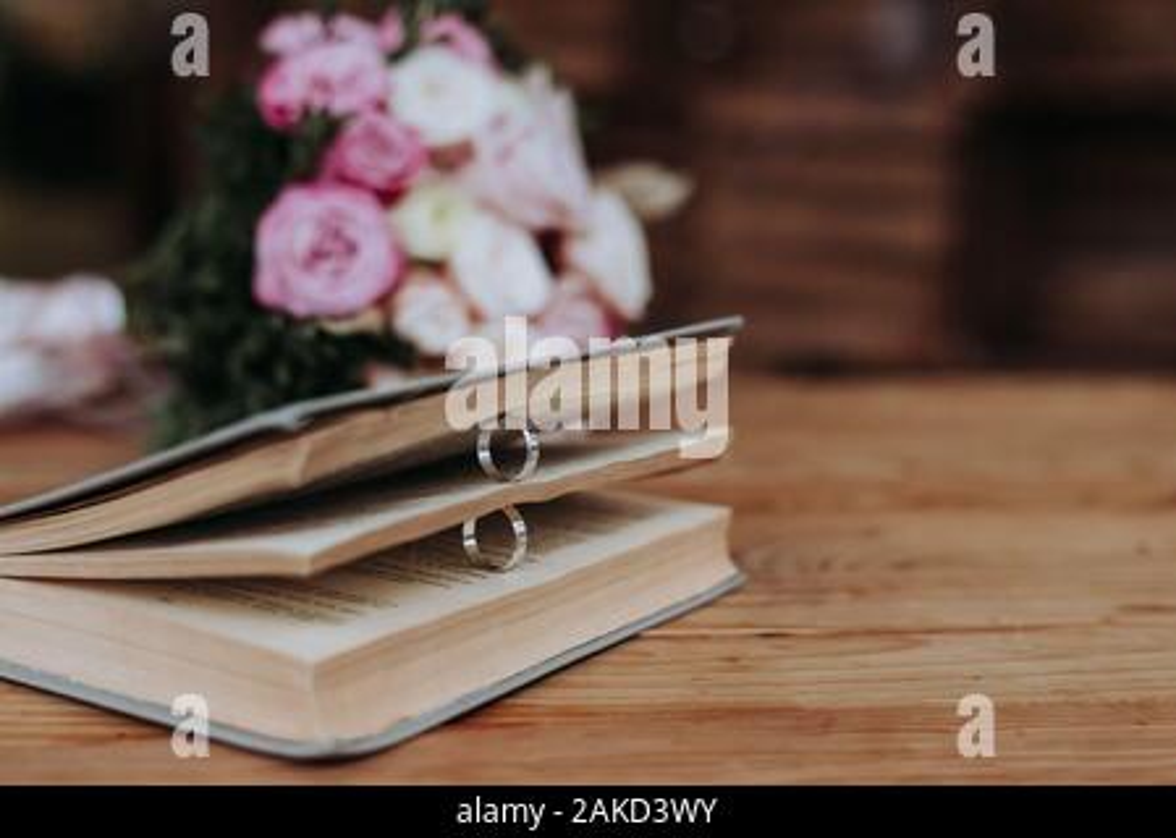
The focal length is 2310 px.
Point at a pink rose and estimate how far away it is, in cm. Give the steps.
Pixel: (532, 163)
Opposite edges: (527, 82), (540, 229)
Apparent span = sqrt((540 - 527)^2 + (229 - 82)^2) = 148 px
True span: about 6.5 cm
Depth = focal length * true span / apparent span = 2310 * 6.5 / 148 = 101.5 cm
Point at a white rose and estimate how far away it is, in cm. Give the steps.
Pixel: (614, 255)
Opposite edges: (598, 189), (632, 318)
Apparent span = sqrt((632 - 598)^2 + (318 - 189)^2) = 133 px
True span: about 6.0 cm
Depth = focal length * true span / apparent span = 2310 * 6.0 / 133 = 104.2 cm
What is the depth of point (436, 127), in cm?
100.7
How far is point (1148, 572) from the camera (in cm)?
89.2
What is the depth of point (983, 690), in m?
0.755
